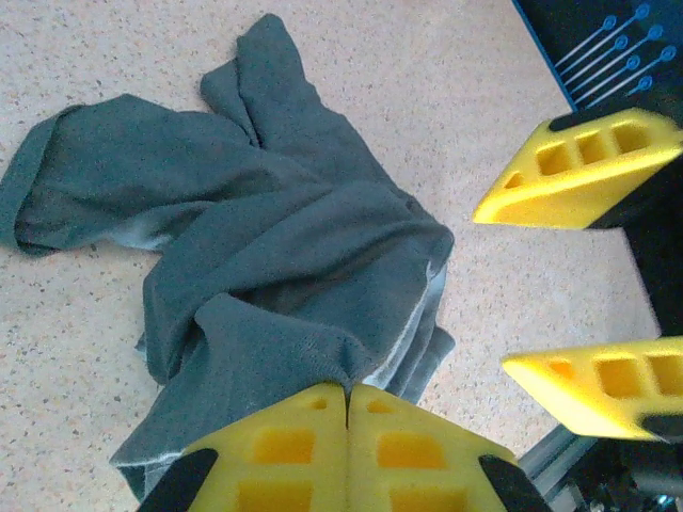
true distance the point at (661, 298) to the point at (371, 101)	368 mm
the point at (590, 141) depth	138 mm
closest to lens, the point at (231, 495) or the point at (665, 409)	The point at (231, 495)
